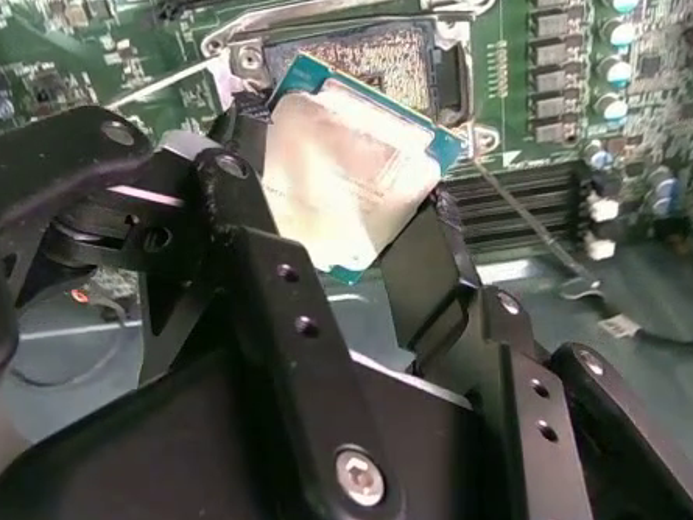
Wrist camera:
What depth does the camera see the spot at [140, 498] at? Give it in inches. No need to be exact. 2 inches
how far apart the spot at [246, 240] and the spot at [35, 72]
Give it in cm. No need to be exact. 18 centimeters
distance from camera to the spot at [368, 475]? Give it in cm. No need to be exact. 6 centimeters
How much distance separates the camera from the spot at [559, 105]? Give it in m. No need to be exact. 0.23 meters
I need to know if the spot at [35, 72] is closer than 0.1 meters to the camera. No
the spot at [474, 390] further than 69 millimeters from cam Yes
